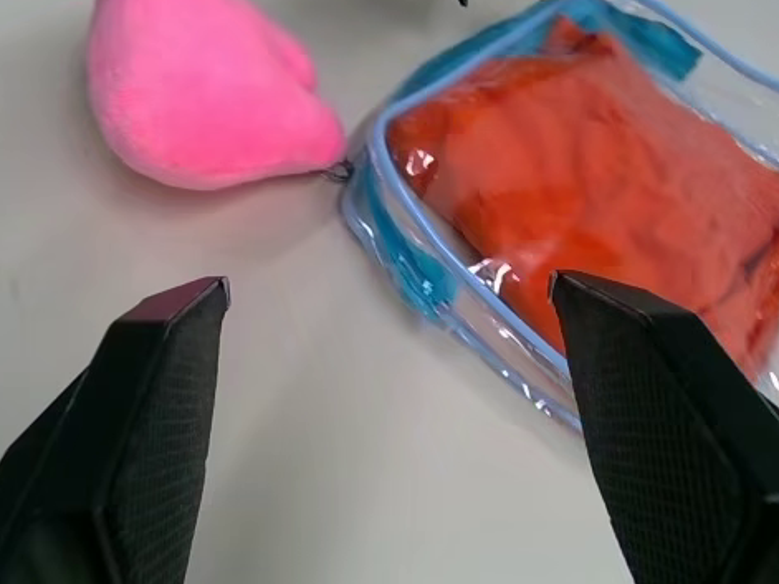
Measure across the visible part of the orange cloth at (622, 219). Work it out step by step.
Real size: about 16.3 cm
Edges: (441, 93), (778, 328)
Size in pixels = sqrt((778 - 441)^2 + (328 - 93)^2) = 411 px
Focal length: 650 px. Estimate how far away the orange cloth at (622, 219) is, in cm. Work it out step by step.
Distance from the camera = focal length * real size / size in pixels = 650 * 16.3 / 411 = 25.8 cm
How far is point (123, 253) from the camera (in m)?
0.208
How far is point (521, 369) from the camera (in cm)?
21.9
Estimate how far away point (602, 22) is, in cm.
34.8
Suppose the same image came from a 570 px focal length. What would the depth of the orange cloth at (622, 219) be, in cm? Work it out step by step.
Distance from the camera = focal length * real size / size in pixels = 570 * 16.3 / 411 = 22.6 cm
